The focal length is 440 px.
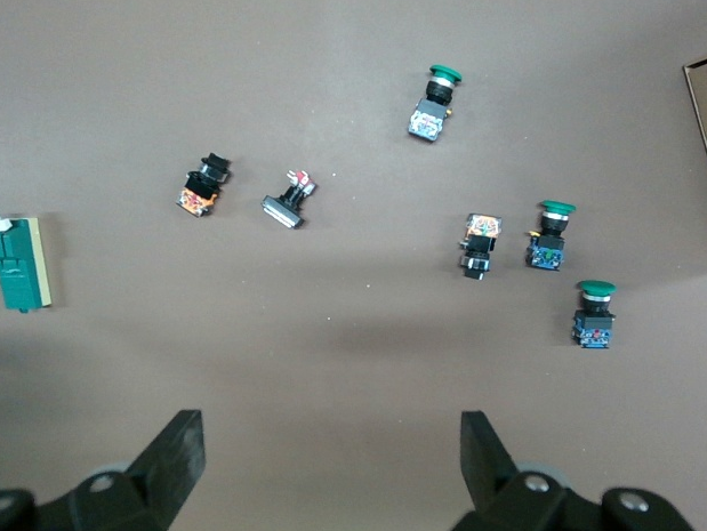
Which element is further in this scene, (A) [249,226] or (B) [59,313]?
(B) [59,313]

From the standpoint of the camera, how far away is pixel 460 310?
55.6 centimetres

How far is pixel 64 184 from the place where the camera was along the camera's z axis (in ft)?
1.89

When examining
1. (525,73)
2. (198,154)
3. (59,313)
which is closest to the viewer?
(525,73)

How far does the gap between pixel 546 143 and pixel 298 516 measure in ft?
1.97

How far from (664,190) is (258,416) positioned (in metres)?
0.58

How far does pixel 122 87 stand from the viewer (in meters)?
0.55

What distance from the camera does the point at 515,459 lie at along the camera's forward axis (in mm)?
584

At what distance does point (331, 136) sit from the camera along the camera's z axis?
0.53 meters

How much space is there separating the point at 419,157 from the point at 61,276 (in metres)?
0.50

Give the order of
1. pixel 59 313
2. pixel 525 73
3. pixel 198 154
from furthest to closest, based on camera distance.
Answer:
1. pixel 59 313
2. pixel 198 154
3. pixel 525 73

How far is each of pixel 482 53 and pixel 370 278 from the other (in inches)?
11.52

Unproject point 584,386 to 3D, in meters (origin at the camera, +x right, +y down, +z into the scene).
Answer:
(0.295, 0.155, 0.558)

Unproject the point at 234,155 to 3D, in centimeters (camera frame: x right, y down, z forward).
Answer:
(-14.7, -13.6, 54.8)

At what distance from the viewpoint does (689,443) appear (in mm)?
558

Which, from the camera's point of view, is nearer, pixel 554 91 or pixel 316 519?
pixel 554 91

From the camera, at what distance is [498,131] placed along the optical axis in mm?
515

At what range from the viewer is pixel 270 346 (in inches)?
23.15

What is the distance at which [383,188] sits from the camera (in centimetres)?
53.9

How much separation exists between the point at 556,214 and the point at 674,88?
0.19 m

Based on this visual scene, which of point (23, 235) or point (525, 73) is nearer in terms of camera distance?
point (525, 73)

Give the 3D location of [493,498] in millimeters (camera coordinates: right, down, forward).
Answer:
(37, 61, 114)

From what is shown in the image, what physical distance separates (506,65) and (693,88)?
0.672ft
